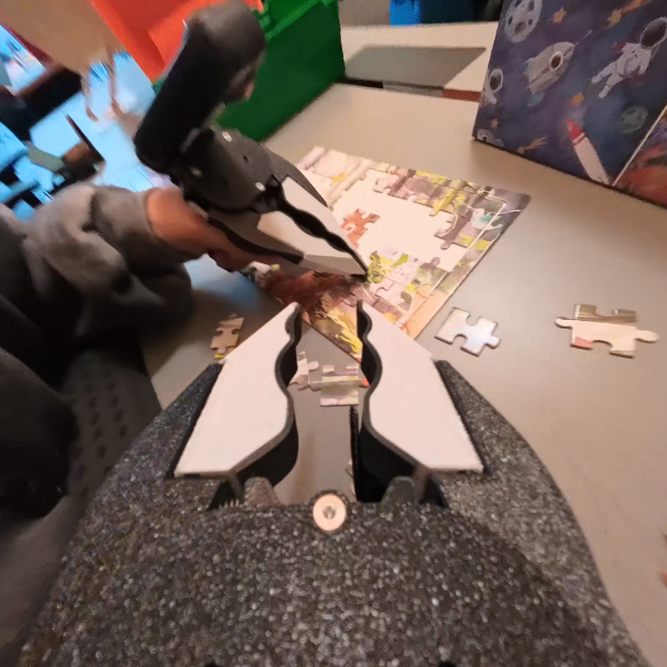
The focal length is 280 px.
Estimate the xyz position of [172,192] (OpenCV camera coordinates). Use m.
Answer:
(-0.132, -0.116, 0.229)

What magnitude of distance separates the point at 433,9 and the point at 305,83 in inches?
74.87

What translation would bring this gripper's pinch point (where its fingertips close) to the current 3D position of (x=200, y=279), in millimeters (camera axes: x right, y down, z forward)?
(-167, -53, 201)

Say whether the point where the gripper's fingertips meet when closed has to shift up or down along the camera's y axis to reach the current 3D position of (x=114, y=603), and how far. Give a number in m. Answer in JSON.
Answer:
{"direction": "down", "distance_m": 0.055}

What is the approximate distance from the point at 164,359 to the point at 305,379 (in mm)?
174

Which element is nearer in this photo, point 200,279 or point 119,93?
point 200,279

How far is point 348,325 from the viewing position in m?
0.251

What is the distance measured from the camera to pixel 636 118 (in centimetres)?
20.1

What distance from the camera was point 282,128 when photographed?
47.6cm

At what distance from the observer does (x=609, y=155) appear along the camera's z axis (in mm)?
222

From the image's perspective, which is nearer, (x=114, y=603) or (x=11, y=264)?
(x=114, y=603)

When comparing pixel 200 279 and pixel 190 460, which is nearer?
pixel 190 460

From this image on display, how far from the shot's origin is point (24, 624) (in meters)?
0.168

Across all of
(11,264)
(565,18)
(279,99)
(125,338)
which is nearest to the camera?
(565,18)

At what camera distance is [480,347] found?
205mm

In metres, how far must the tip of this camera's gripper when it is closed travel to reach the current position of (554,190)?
0.246

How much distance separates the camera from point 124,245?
0.789 feet

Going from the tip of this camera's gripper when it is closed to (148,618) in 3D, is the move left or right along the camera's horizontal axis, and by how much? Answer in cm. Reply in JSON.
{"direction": "left", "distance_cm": 2.6}

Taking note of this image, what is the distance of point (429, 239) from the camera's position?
26.9 cm

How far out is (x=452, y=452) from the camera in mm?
66

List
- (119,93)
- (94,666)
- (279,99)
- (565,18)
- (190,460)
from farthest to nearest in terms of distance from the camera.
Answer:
(119,93) > (279,99) > (565,18) > (190,460) > (94,666)

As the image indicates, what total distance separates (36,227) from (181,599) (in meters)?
0.327

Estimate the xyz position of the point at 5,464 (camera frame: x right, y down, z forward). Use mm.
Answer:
(-243, 97, 207)

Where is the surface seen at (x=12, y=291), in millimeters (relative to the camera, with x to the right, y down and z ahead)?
(-292, -38, 254)

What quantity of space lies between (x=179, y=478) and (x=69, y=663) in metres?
0.028

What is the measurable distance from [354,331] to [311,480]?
12.1 cm

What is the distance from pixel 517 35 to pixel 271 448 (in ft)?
1.210
